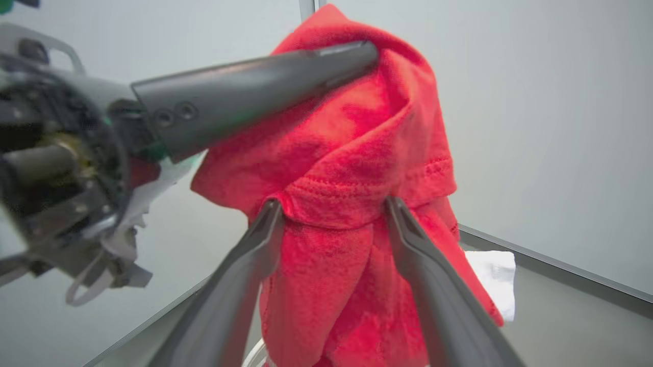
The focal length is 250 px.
Which is closer to where the photo was taken from, the spot at (331,43) or the spot at (220,276)? Answer in a sentence.

The spot at (220,276) sits closer.

From the camera's point of view, is the spot at (516,172) more than 1200 mm away?

No

depth of the spot at (196,200)
Tell me briefly.

524 mm.

Check: the spot at (468,89) nearer than 1000 mm to camera?

Yes

What's the distance from my viewpoint to the spot at (548,233)? Tell me briefly.

Approximately 553 mm.

